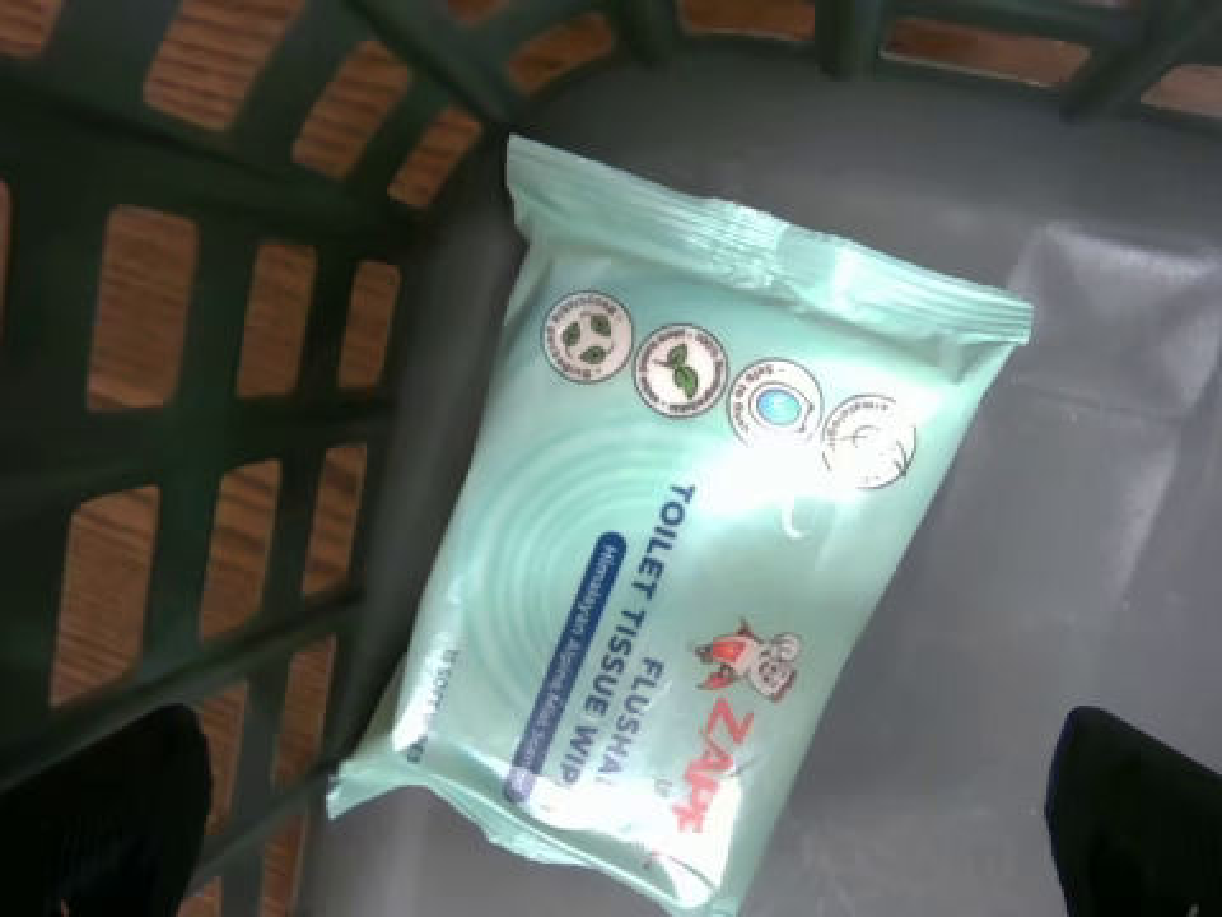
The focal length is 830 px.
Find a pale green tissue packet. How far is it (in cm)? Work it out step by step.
Location: (744, 373)
Edges: (587, 864), (774, 221)
Size in pixels = √((774 − 587)² + (864 − 221)²) = 670 px
True size ≈ 11.4 cm
Depth = focal length × true size / size in pixels = 830 × 11.4 / 670 = 14.1 cm
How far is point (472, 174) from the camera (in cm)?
13.7
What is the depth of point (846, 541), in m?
0.131
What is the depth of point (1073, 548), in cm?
14.2
